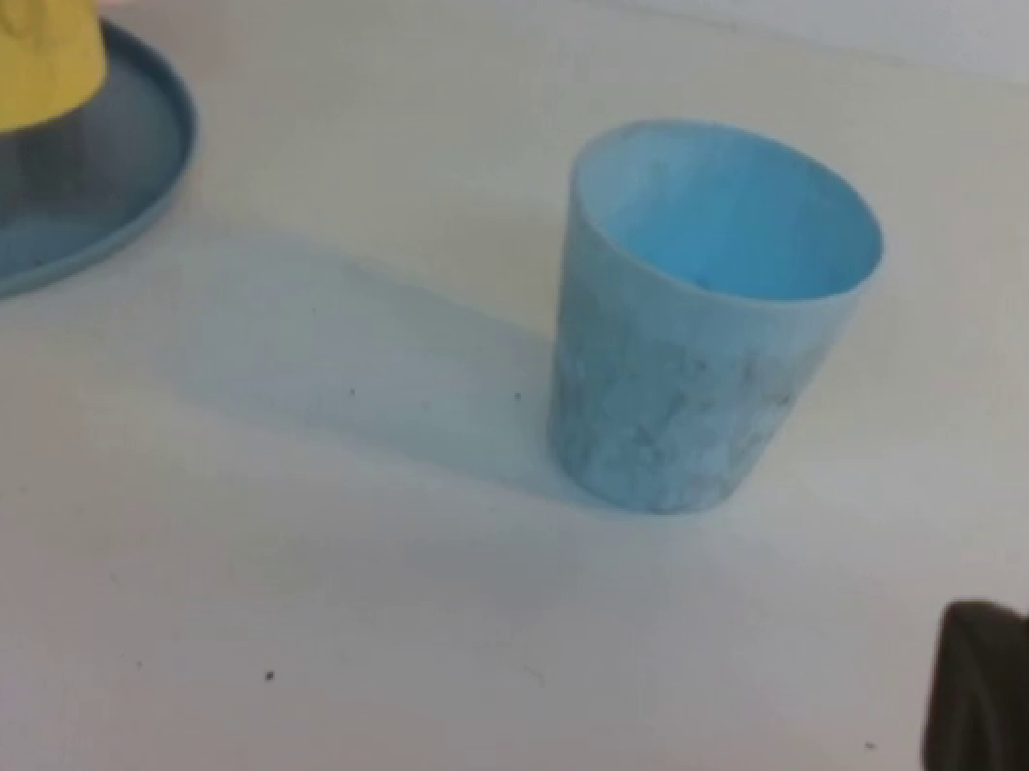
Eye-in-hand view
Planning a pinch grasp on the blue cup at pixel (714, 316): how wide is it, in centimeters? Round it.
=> Approximately 7 centimeters.
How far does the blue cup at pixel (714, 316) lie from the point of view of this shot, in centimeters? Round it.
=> Approximately 26 centimeters.
